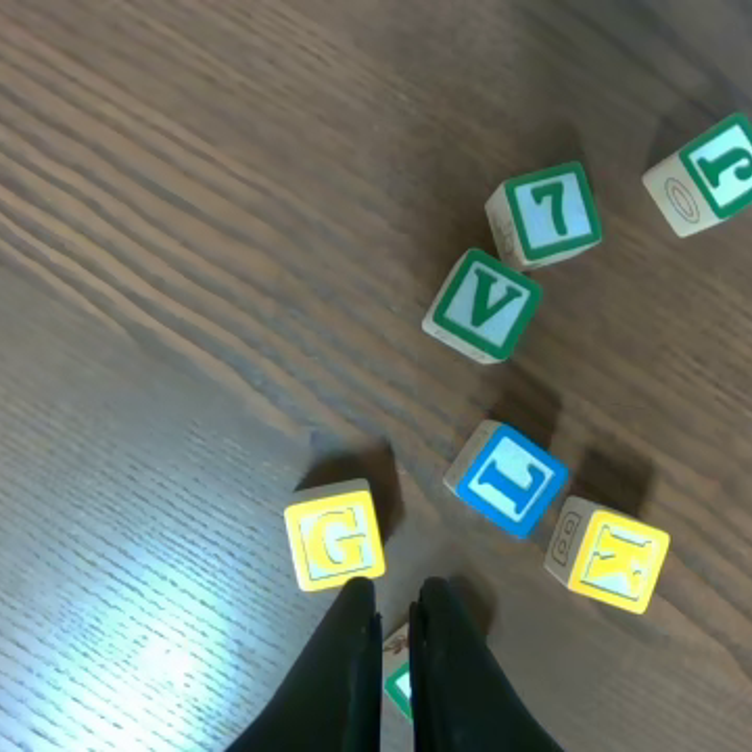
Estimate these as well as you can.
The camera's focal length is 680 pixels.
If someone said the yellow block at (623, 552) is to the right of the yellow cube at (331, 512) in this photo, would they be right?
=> yes
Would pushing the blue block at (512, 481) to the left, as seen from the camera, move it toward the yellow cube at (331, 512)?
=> yes
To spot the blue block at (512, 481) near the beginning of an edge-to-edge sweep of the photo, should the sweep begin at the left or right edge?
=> right
